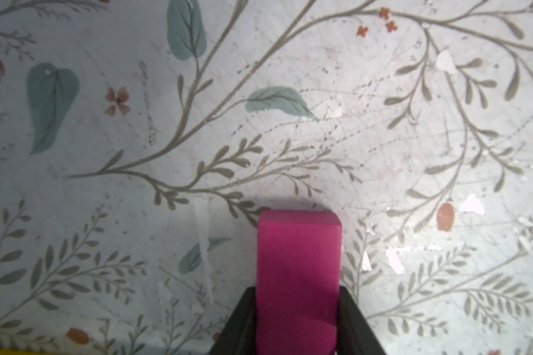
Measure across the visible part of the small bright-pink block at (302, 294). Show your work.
Real size ≈ 2.8 cm
Endpoints: (256, 293), (338, 295)
Size in pixels = √((338 - 256)² + (295 - 293)²) = 82 px
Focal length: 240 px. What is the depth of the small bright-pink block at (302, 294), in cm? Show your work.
Depth = focal length · real size / size in pixels = 240 · 2.8 / 82 = 8.2 cm
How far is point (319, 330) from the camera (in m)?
0.08
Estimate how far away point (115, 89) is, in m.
0.09
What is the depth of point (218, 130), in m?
0.09
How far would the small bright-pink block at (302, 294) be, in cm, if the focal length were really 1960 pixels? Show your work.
Depth = focal length · real size / size in pixels = 1960 · 2.8 / 82 = 66.9 cm
